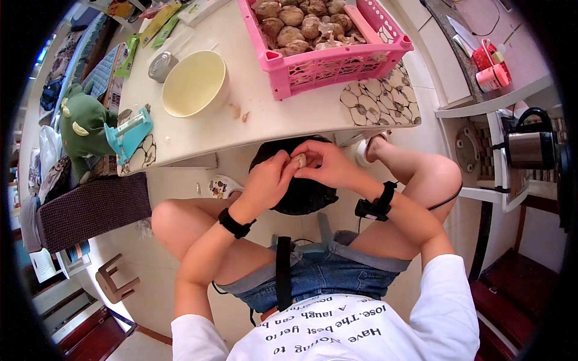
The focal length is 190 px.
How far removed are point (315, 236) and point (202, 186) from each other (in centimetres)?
55.9

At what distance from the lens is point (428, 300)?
151 millimetres

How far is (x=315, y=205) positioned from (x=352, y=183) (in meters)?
0.209

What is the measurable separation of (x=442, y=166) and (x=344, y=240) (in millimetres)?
331

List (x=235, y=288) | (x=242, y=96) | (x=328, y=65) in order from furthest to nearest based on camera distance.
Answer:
(x=235, y=288)
(x=242, y=96)
(x=328, y=65)

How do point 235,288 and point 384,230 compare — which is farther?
point 384,230

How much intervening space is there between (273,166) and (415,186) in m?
0.305

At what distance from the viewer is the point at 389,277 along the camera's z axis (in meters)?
0.361

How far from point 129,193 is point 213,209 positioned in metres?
0.657

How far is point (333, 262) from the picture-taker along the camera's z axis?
0.416 metres

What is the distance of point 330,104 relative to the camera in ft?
0.922

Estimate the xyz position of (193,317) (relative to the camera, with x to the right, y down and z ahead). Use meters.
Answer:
(-0.146, 0.196, 0.195)

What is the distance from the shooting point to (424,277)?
201 mm

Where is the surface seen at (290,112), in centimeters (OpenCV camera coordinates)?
(0.0, -12.0, 28.5)

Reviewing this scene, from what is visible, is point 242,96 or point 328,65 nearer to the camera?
point 328,65

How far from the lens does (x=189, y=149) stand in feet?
0.968

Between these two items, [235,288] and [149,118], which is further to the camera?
[235,288]

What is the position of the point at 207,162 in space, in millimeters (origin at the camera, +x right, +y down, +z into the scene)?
(-366, -104, 745)

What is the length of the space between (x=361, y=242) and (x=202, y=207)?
0.410 metres

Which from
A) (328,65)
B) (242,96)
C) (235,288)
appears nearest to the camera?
(328,65)

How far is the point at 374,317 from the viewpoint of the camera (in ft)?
0.587

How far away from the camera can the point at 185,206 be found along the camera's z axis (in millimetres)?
374

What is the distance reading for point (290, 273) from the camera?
1.250 ft
